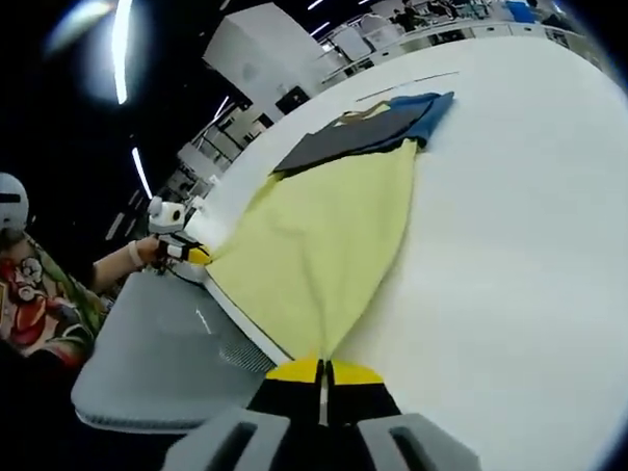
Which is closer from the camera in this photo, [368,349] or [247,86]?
[368,349]

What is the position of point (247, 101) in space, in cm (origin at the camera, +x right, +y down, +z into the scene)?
(-105.5, -216.7, 293.1)

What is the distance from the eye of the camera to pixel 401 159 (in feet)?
0.674

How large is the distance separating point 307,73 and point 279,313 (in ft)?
9.949

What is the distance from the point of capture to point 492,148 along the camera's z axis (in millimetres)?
142

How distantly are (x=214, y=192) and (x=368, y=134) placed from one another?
117.9cm

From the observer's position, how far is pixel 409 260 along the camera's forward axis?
0.465 feet

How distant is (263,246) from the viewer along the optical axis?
0.275 m

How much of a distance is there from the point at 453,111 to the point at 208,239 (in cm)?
63.8

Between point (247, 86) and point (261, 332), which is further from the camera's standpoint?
point (247, 86)

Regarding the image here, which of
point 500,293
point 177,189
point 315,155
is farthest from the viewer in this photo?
point 177,189

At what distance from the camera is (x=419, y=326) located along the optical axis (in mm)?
109

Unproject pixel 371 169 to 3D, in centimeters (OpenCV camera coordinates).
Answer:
(6.2, -7.2, 22.7)

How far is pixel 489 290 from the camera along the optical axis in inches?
3.60

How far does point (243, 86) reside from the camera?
2.646 m

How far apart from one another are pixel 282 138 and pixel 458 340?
33.30 inches

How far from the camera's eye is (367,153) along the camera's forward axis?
25.9 centimetres

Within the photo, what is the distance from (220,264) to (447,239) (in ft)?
1.087

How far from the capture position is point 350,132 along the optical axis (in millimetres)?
325

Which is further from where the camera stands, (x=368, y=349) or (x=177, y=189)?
(x=177, y=189)

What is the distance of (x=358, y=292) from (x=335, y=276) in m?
0.027

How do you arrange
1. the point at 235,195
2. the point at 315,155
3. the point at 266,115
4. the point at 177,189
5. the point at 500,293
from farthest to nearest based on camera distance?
the point at 177,189, the point at 266,115, the point at 235,195, the point at 315,155, the point at 500,293

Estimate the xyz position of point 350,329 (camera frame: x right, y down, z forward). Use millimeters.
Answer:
(25, 63, 137)
